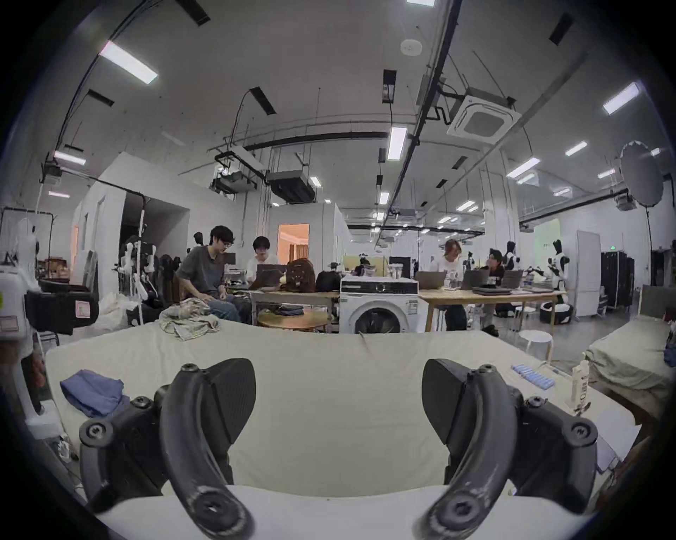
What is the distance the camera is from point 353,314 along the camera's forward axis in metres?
1.453

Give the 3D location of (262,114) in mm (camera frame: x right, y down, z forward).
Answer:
(-1743, -3611, 3497)

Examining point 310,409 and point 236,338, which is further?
point 236,338

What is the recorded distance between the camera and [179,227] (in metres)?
3.967

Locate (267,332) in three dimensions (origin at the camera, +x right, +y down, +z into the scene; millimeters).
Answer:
(-383, 341, 1020)

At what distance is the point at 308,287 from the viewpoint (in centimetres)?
154.2

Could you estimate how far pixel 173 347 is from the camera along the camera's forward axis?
0.617 metres

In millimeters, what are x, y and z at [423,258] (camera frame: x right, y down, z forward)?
(2816, -379, 6188)

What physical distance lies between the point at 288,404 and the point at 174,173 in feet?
17.952

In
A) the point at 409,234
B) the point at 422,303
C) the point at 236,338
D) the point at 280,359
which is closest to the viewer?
the point at 280,359

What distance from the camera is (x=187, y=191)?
3.849 metres

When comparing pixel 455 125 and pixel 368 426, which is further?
pixel 455 125

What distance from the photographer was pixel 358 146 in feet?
15.826

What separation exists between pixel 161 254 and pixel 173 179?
1.953 metres

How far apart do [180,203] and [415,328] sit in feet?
17.498

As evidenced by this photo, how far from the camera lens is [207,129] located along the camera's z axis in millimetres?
3580

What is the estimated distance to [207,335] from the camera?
841 mm

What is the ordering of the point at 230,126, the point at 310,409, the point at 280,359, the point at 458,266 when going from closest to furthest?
the point at 310,409
the point at 280,359
the point at 458,266
the point at 230,126

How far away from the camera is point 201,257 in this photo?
5.163 feet

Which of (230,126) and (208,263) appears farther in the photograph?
(230,126)

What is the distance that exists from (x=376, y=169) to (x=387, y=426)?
636.8 centimetres

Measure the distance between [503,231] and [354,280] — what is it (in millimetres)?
5781

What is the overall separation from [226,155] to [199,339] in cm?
502.7
